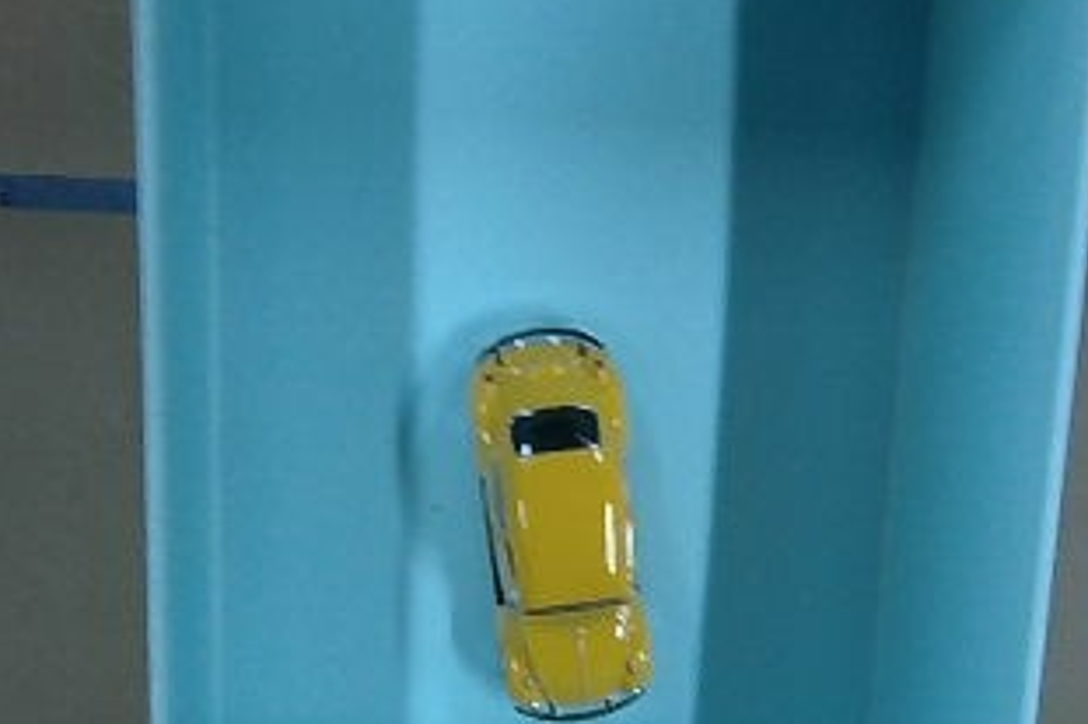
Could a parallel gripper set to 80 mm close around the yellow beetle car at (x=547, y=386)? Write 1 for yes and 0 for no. 1
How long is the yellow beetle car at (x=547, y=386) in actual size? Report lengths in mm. 122 mm
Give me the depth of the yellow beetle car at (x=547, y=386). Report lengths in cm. 48.9 cm
